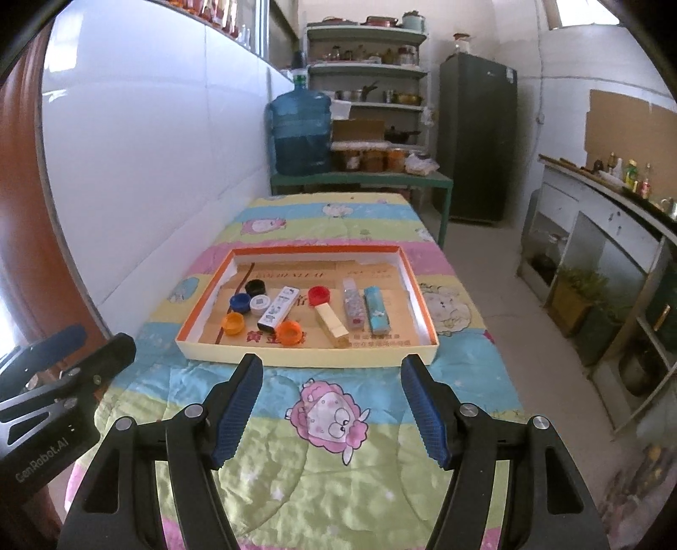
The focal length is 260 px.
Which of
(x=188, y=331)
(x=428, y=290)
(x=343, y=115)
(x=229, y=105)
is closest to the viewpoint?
(x=188, y=331)

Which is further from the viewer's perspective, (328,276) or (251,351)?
(328,276)

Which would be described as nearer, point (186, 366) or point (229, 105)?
point (186, 366)

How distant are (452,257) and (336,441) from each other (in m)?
1.570

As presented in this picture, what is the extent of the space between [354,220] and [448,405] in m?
0.583

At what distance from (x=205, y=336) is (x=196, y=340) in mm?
14

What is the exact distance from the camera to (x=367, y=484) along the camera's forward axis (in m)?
0.173

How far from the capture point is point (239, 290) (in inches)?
15.09

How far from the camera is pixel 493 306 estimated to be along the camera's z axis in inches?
45.17

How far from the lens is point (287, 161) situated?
3.447 ft

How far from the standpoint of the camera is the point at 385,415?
0.228 metres

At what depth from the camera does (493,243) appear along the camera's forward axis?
67.66 inches

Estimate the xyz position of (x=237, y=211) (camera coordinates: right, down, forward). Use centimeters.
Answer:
(-28.8, -23.3, 71.7)

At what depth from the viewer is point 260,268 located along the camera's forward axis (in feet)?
1.454

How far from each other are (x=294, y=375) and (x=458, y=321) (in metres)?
0.227

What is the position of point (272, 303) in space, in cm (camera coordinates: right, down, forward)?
(-8.2, 1.9, 34.2)

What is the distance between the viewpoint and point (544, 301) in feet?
3.536

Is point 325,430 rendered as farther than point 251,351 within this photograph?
No

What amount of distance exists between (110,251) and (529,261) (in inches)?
71.41

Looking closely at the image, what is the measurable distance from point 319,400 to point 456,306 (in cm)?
23.9

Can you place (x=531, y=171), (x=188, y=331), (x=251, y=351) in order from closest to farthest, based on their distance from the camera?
(x=251, y=351), (x=188, y=331), (x=531, y=171)

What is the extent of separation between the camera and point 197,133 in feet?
1.470

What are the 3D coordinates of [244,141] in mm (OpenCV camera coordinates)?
(-294, -489, 727)
